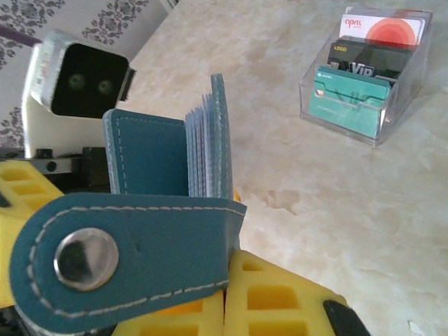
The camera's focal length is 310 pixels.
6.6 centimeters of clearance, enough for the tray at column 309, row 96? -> No
